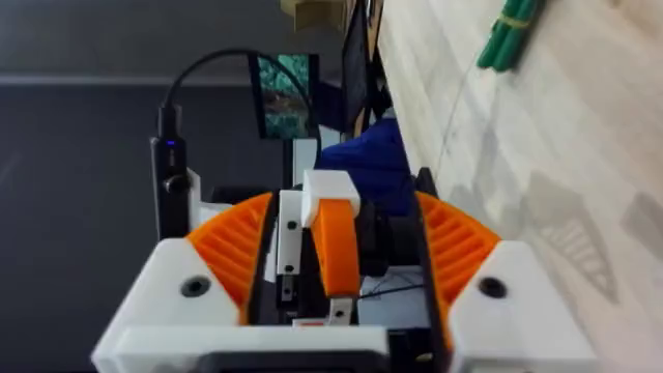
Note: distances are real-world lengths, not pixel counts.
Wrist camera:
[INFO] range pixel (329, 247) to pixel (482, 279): 9.1 centimeters
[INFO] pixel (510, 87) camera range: 32.1 centimeters
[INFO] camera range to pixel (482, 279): 14.7 centimeters
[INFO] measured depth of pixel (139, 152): 178.4 centimeters
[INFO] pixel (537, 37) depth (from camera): 28.5 centimeters
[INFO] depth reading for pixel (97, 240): 147.7 centimeters
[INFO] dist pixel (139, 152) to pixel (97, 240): 47.9 centimeters
